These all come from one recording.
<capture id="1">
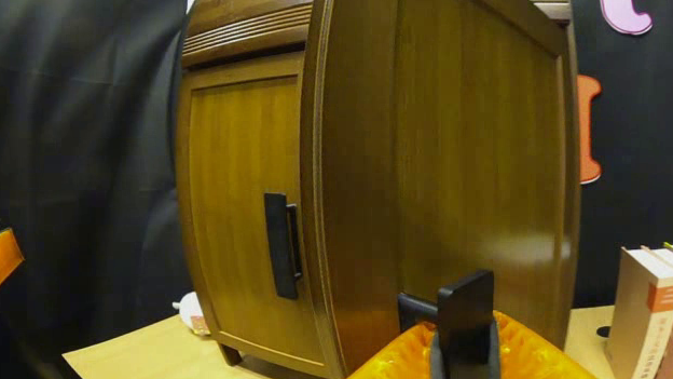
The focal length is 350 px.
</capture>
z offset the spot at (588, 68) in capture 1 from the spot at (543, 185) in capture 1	0.387m.
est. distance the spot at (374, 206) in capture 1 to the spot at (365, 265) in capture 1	0.030m.
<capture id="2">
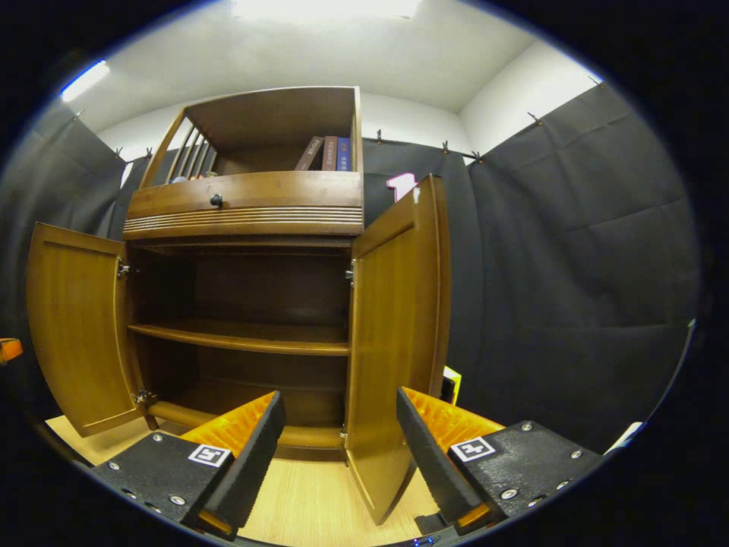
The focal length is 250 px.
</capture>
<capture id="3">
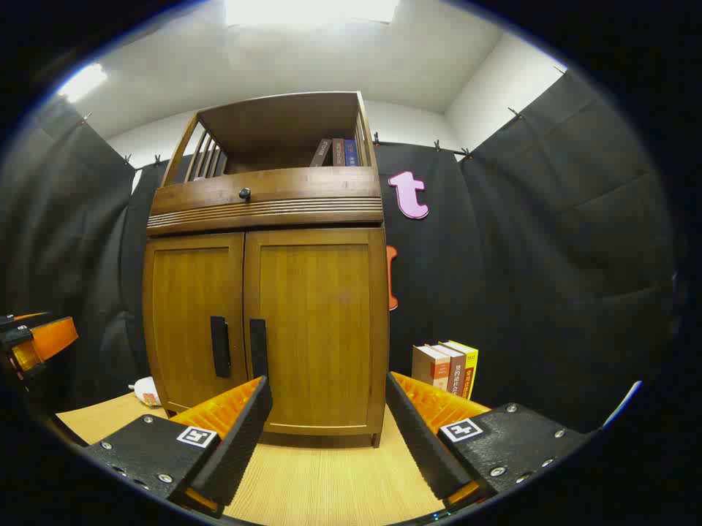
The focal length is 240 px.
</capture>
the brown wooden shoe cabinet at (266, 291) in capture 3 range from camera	0.437m.
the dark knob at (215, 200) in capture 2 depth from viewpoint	0.389m.
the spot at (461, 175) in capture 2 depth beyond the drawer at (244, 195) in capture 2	0.712m.
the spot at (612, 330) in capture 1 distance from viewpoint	0.449m.
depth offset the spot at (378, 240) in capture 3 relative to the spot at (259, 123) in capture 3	-0.223m.
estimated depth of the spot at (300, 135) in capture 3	0.800m.
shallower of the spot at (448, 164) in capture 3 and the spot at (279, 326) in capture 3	The spot at (279, 326) in capture 3.
